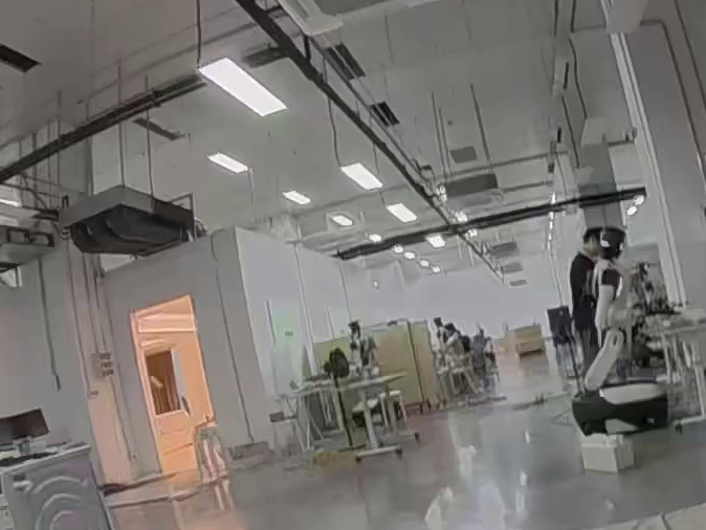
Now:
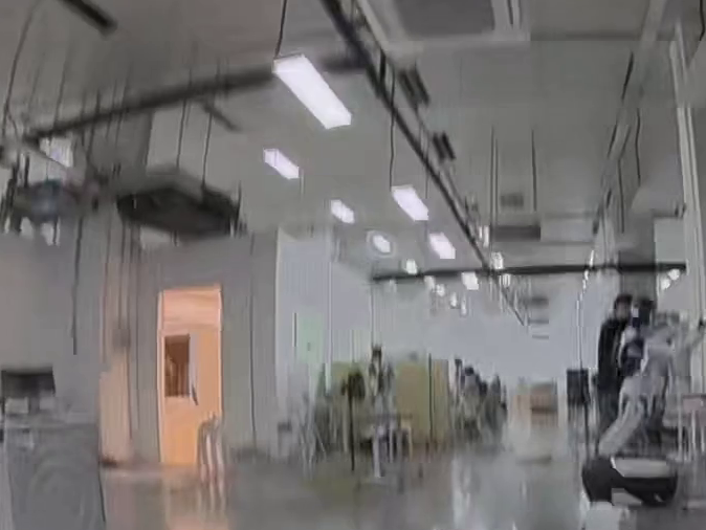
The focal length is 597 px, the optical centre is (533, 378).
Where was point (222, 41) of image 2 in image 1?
[144, 56]
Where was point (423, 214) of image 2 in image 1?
[377, 183]
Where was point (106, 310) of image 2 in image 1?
[81, 341]
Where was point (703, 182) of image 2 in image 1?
[648, 105]
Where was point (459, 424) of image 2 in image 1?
[448, 382]
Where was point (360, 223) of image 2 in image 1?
[317, 205]
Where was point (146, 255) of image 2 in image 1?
[110, 278]
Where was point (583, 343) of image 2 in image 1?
[560, 281]
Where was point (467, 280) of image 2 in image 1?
[433, 240]
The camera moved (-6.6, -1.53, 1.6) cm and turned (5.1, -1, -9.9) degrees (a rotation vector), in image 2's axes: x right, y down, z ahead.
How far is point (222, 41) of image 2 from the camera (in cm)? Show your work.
Match in image 1: (144, 56)
Lens distortion: too large to triangulate
Depth ≈ 556.7 cm
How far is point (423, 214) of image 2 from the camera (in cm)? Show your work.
Match in image 1: (377, 183)
Lens distortion: too large to triangulate
Depth ≈ 770.5 cm
